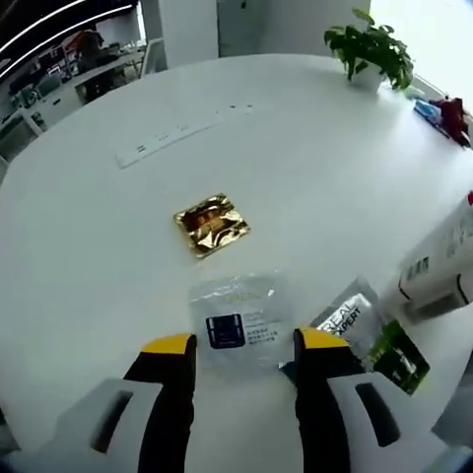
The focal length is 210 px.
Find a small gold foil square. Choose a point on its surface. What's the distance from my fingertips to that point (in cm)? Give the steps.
Where the fingertips would meet: at (232, 316), depth ≈ 12.4 cm
Small gold foil square: at (213, 224), depth ≈ 21.8 cm
Forward = object depth - fingertip depth = 21.8 - 12.4 = 9.4 cm
Right of the fingertips ≈ -2.2 cm
Down from the fingertips ≈ -6.3 cm
Distance = sqrt(forward^2 + right^2 + down^2) = sqrt(9.4^2 + (-2.2)^2 + (-6.3)^2) = 11.5 cm
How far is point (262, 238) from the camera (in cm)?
20.9
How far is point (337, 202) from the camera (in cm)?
23.2
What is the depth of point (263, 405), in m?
0.129
